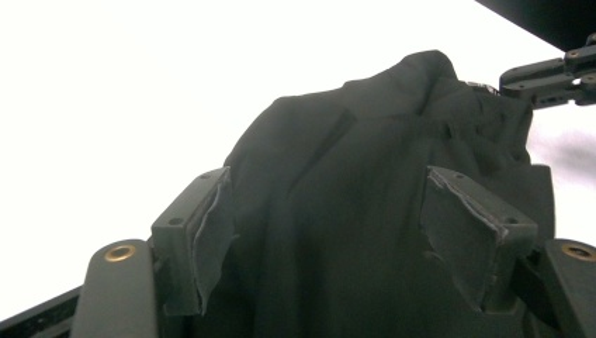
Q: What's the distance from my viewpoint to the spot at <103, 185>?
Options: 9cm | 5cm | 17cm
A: 17cm
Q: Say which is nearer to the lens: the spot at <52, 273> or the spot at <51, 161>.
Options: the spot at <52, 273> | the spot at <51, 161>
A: the spot at <52, 273>
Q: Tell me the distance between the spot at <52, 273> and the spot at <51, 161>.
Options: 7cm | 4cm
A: 7cm
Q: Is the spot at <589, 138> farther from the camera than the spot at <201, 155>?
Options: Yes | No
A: Yes
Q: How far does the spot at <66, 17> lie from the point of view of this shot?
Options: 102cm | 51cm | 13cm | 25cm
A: 25cm
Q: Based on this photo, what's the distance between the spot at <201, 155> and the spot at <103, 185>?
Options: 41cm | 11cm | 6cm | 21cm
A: 6cm
